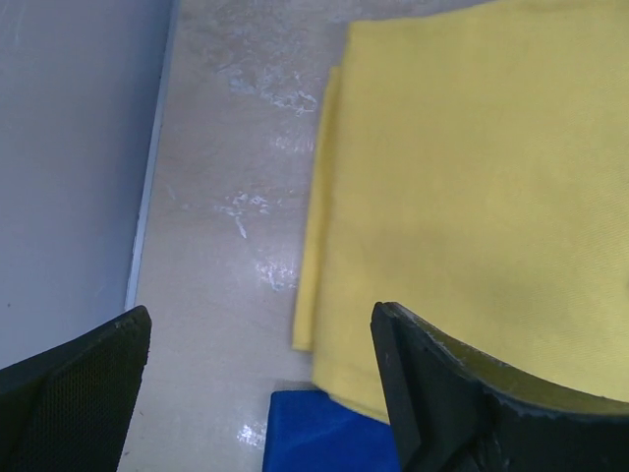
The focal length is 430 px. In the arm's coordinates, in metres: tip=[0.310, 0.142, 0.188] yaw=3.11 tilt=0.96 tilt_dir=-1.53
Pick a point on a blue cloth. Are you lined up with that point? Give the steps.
Blue cloth: at (322, 438)
Spot straight below the gripper: (300, 296)
Error right in the picture ≈ 0.018 m
Error up in the picture ≈ -0.100 m
Picture right, in the arm's axes = (cos(yaw), sin(yaw)) = (cos(3.11), sin(3.11)) = (-1.000, 0.032)
Picture up, in the arm's axes = (-sin(yaw), cos(yaw)) = (-0.032, -1.000)
Move = error right × picture right + error up × picture up = 0.018 × (-1.000, 0.032) + (-0.100) × (-0.032, -1.000) = (-0.015, 0.101) m
Goal = tip + move = (0.310, 0.142) + (-0.015, 0.101) = (0.295, 0.243) m
Distance to move = √((-0.015)² + 0.101²) = 0.102 m
Lined up (within 0.02 m)? 0.102 ≥ 0.02, so no
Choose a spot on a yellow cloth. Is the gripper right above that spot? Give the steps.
Yellow cloth: at (508, 177)
Spot straight below the gripper: (300, 296)
Error right in the picture ≈ 0.145 m
Error up in the picture ≈ 0.083 m
Picture right, in the arm's axes = (cos(yaw), sin(yaw)) = (cos(3.11), sin(3.11)) = (-1.000, 0.032)
Picture up, in the arm's axes = (-sin(yaw), cos(yaw)) = (-0.032, -1.000)
Move = error right × picture right + error up × picture up = 0.145 × (-1.000, 0.032) + 0.083 × (-0.032, -1.000) = (-0.148, -0.078) m
Goal = tip + move = (0.310, 0.142) + (-0.148, -0.078) = (0.162, 0.064) m
Distance to move = √((-0.148)² + (-0.078)²) = 0.167 m
Lined up (within 0.02 m)? 0.167 ≥ 0.02, so no
